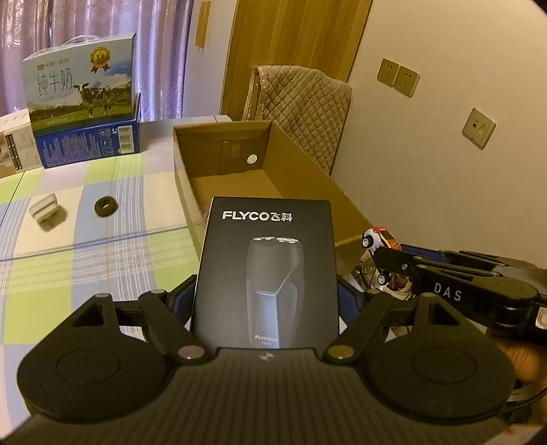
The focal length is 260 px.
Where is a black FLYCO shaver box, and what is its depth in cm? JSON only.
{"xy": [267, 274], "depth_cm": 13.4}
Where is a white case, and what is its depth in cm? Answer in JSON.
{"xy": [46, 209], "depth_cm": 33.8}
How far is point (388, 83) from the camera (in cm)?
73.4
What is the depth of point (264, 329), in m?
0.119
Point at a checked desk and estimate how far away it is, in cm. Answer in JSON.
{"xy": [144, 240], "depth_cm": 40.4}
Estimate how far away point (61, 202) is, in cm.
41.1
